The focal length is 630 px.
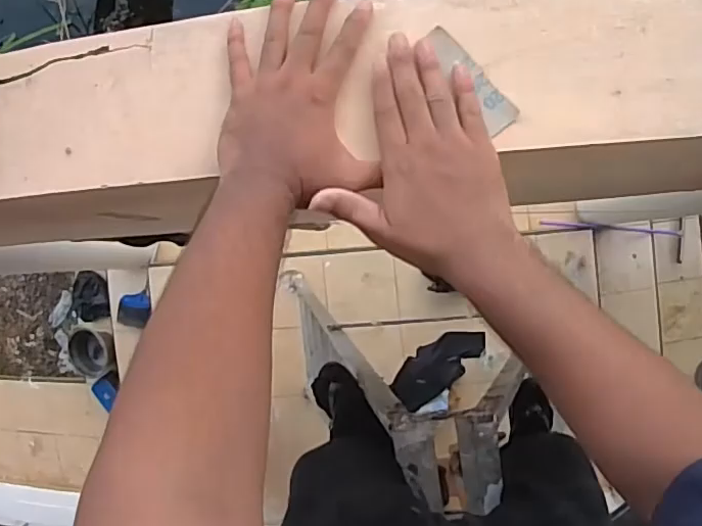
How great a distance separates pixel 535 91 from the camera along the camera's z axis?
46.1cm

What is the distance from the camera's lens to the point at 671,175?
5.733 ft

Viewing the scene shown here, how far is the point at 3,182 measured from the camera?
0.520 meters

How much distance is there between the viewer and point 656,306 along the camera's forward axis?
3.672 m

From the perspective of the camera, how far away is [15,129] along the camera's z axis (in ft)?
1.722

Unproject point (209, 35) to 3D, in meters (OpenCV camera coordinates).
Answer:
(-0.126, -0.188, 0.501)

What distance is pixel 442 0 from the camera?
0.473 m

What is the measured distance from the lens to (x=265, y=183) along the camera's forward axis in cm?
42.5

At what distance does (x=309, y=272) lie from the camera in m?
3.780

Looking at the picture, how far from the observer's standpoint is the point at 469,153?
0.453 m
